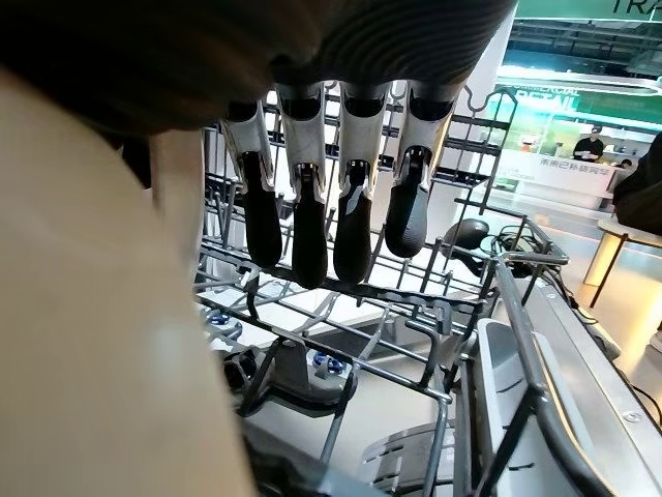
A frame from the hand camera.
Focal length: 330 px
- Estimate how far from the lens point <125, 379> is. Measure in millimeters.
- The depth is 70 mm.
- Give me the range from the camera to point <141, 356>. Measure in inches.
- It's roughly 2.9 in from the lens.
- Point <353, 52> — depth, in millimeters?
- Roughly 74 mm.
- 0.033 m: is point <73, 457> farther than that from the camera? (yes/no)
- yes
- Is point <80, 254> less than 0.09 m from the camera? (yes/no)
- yes
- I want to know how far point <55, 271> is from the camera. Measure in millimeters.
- Depth: 64 mm.
